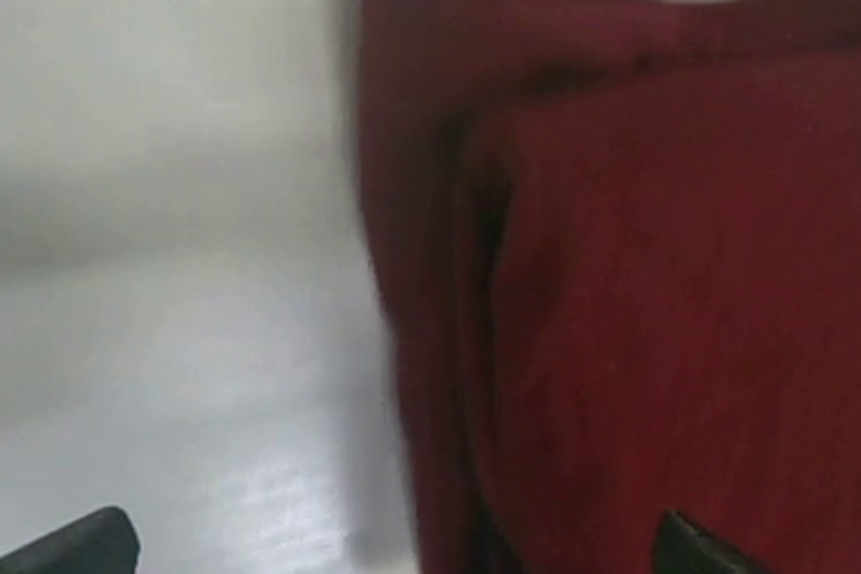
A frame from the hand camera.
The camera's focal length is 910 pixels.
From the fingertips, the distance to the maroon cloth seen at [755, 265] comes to 11.9 cm.
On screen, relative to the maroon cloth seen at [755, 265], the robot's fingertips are lower.
